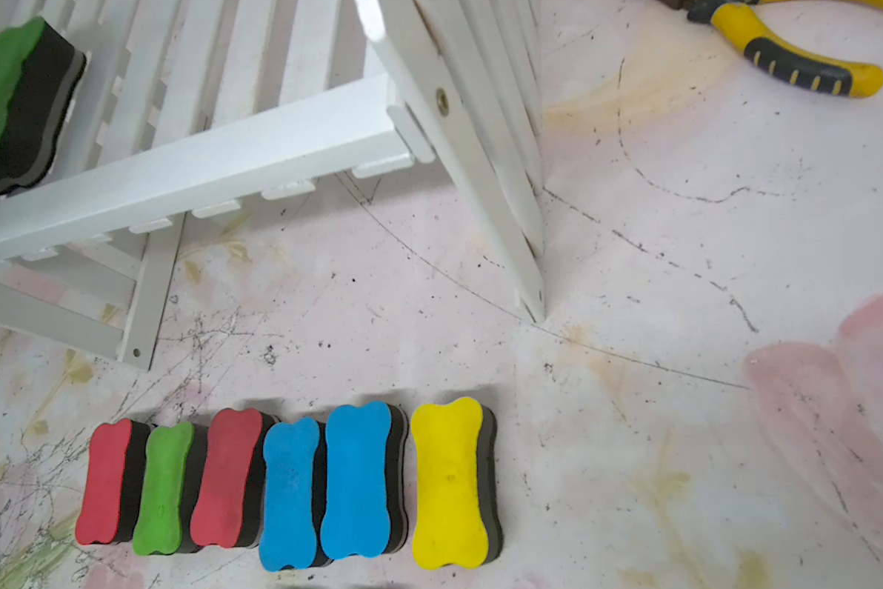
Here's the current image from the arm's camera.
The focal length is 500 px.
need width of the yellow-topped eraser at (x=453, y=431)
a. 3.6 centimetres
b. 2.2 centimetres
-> a. 3.6 centimetres
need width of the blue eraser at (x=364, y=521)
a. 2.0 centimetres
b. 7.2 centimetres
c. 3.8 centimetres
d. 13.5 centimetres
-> c. 3.8 centimetres
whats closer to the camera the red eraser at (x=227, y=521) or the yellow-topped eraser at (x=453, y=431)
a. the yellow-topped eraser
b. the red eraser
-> a. the yellow-topped eraser
